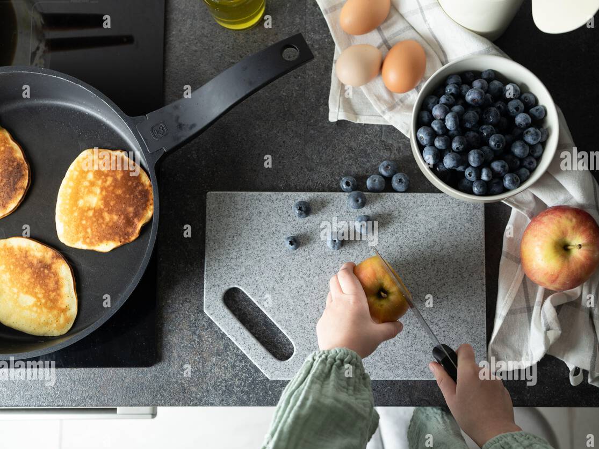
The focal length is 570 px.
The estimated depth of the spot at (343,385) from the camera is 47.9 centimeters.
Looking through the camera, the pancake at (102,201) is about 57.8 centimeters away.
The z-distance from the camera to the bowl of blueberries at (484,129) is 51.9 centimeters.
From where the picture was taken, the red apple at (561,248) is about 53.4 centimeters away.
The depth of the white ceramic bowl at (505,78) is 53.8 centimeters.
